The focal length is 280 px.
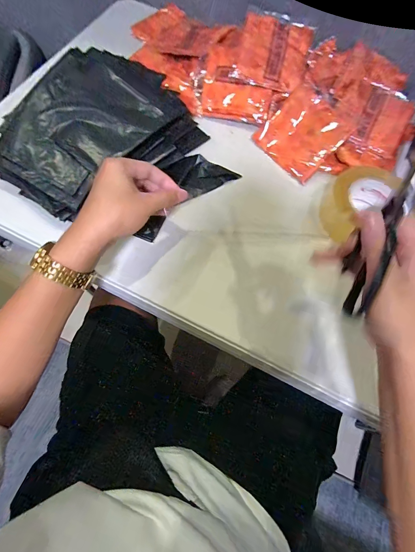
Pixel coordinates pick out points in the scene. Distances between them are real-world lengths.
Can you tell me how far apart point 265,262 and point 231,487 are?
342 millimetres

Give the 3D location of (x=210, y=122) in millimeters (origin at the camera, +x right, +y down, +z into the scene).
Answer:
(5, -281, 514)

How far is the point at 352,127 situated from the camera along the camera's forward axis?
0.475 meters

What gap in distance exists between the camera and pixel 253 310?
39.3cm

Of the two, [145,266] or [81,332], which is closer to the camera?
[145,266]

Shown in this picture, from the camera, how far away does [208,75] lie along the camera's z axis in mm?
496

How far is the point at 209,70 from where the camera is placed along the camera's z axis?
495 mm

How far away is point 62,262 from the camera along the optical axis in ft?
0.950

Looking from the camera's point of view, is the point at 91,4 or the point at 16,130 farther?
the point at 91,4

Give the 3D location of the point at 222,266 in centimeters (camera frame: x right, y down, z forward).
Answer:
(2.2, -1.4, 41.7)

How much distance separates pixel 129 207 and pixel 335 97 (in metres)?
0.428

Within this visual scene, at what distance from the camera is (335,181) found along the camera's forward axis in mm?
468

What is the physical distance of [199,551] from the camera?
28.3cm

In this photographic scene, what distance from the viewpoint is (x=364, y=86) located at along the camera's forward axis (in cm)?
50.5

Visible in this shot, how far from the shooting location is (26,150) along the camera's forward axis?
383 millimetres

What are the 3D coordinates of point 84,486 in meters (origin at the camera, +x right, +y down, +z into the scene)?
(-0.136, 0.234, 0.309)

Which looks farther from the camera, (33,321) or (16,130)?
(16,130)

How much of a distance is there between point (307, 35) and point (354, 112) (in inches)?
6.63

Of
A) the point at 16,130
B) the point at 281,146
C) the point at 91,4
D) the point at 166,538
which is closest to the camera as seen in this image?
the point at 166,538

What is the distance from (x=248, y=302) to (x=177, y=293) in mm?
102

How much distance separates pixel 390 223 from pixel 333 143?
0.315 metres

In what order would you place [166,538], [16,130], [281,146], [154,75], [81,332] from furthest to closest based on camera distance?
[81,332], [281,146], [154,75], [16,130], [166,538]

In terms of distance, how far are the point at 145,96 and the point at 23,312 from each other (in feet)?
1.147
